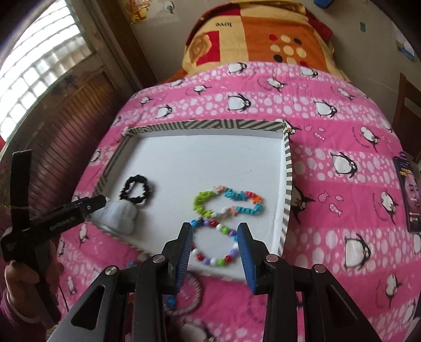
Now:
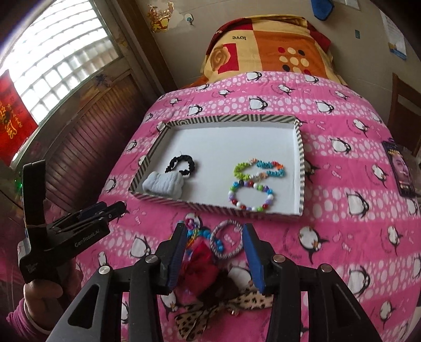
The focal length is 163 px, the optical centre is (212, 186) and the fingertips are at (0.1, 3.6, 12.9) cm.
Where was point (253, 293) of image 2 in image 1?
out of view
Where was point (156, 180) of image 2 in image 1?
[106, 210]
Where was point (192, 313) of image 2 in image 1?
out of view
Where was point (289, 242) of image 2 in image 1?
[256, 306]
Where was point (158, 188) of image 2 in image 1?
[106, 221]
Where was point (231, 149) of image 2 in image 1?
[196, 169]
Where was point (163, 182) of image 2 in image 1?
[111, 215]
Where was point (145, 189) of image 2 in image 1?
[95, 220]
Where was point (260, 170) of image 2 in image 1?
[228, 203]
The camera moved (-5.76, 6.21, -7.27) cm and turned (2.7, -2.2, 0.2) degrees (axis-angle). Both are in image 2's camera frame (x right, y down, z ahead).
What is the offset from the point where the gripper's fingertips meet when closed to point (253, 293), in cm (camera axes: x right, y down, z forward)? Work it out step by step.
Same point in image 1: out of view, so can't triangulate
Estimated depth ≈ 16.4 cm
Right of the camera ≈ 5.1 cm
Down from the camera ≈ 13.2 cm
From the fingertips = (right, down, depth) - fingertips = (5.1, 13.2, 16.4) - (0.1, 3.6, 12.9) = (5.0, 9.6, 3.5) cm
If I closed now, would that point be between the fingertips? no
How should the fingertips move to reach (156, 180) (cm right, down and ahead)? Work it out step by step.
Same point in image 1: (106, 210)
Lens distortion: too large to triangulate
Estimated depth ≈ 30.0 cm
Right of the camera ≈ -10.7 cm
Down from the camera ≈ -1.2 cm
From the fingertips = (right, down, depth) - fingertips = (-10.7, -1.2, 30.0) - (0.1, 3.6, 12.9) = (-10.8, -4.8, 17.1) cm
If I closed now, would that point be between the fingertips? no
